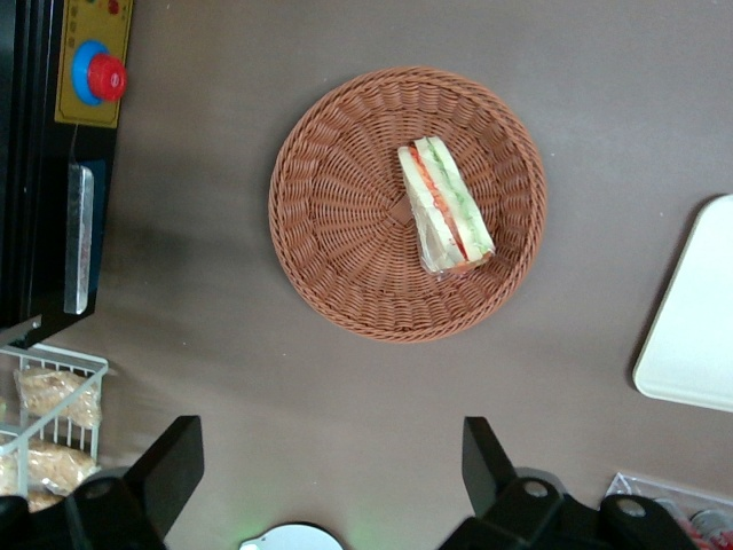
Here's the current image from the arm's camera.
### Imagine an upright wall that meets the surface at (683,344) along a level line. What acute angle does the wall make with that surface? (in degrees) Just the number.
89

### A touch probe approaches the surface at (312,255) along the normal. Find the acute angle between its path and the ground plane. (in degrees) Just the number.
35

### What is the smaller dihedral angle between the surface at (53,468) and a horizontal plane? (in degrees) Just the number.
4

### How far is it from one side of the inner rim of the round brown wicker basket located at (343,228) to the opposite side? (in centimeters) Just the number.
27.4

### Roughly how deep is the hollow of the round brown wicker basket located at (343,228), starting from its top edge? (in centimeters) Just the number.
4.3

